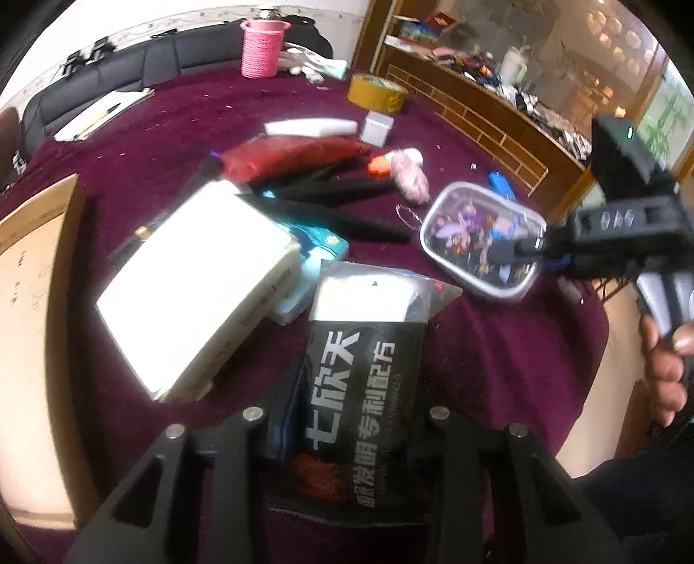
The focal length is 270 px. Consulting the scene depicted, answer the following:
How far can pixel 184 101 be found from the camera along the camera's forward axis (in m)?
0.307

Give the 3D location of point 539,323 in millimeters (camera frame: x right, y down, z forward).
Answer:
(194, 31, 216)

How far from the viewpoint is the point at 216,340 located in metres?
0.104

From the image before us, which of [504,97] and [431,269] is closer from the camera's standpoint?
[431,269]

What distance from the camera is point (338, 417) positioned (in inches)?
3.17

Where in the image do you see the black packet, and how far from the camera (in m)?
(364, 391), 0.082 m

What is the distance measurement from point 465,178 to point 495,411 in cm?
30.7

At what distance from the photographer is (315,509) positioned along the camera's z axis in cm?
6.9

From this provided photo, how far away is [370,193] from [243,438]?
0.237 m

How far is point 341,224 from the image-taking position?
7.87 inches

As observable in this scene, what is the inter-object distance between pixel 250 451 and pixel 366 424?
0.120ft

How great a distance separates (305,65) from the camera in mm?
438

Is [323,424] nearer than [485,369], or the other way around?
[323,424]

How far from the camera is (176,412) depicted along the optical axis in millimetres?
116

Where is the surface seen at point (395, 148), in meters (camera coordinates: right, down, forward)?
(0.067, -0.198, 0.325)

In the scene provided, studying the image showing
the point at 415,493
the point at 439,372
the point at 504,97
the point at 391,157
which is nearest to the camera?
the point at 415,493

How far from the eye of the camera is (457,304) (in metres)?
0.202

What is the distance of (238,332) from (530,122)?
1.065 m
